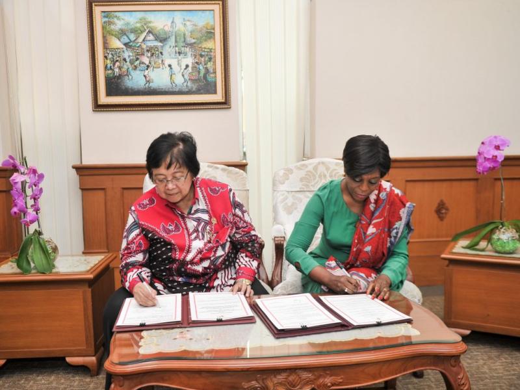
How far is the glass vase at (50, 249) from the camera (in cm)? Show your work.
Edges: (43, 235), (53, 268)
Physical span ≈ 18.3 cm
Span in the image = sqrt((53 - 43)^2 + (268 - 235)^2) = 34 px
Focal length ≈ 420 px
Distance from the camera = focal length * physical span / span in the image = 420 * 18.3 / 34 = 226.1 cm
